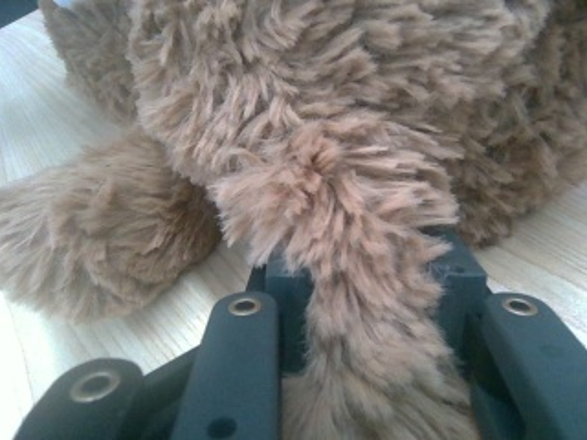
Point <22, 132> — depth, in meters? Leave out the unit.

0.272

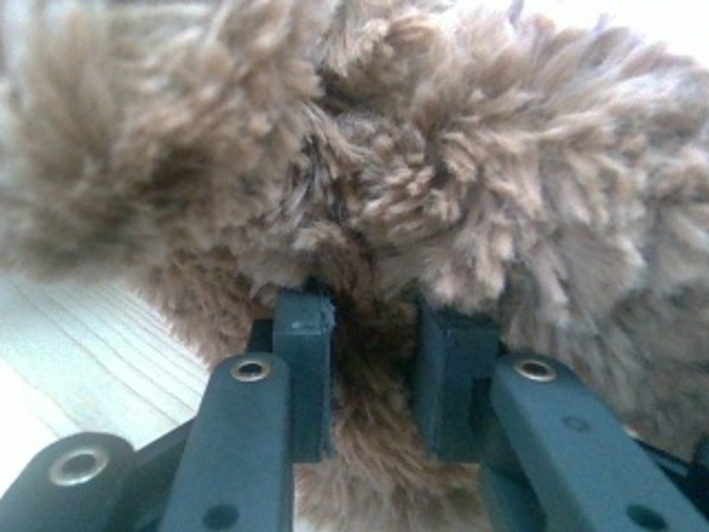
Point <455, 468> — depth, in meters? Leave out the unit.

0.088

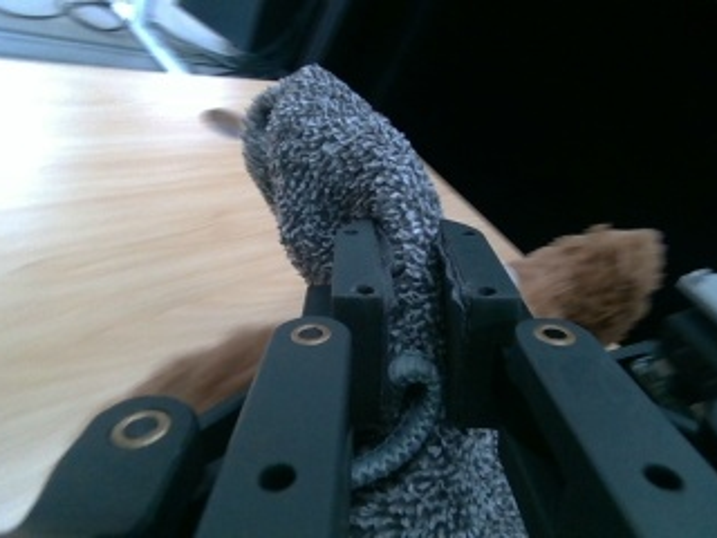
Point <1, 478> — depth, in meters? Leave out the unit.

0.197

